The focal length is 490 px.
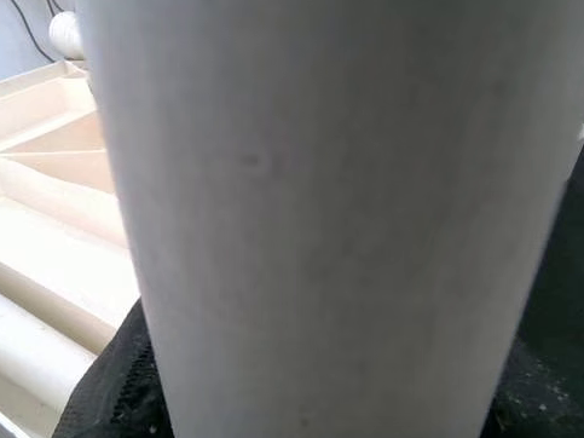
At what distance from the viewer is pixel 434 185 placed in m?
0.045

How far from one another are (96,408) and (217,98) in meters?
0.040

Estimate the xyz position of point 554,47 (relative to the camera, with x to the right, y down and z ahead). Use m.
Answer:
(0.022, -0.014, 0.043)

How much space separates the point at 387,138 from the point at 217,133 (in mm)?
15

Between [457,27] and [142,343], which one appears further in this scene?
[142,343]

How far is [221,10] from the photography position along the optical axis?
0.040m

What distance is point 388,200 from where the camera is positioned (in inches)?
1.80

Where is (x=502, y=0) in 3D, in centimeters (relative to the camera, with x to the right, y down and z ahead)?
(1.6, -1.7, 3.9)

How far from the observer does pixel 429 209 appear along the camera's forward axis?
0.046m

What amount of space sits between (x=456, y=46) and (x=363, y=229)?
0.057 feet

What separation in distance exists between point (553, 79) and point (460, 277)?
20mm

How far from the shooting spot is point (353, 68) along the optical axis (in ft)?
0.134

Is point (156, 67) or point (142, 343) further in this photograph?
point (142, 343)

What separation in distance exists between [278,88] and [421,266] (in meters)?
0.022

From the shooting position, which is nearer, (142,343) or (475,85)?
(475,85)

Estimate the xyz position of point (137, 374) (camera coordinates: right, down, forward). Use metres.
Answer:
(-0.020, 0.020, 0.061)

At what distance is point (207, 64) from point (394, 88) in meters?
0.016

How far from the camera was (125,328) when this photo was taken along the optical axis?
0.069 metres

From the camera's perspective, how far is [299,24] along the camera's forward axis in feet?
0.129

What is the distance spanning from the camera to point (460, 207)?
47mm

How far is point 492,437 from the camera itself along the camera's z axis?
61 millimetres
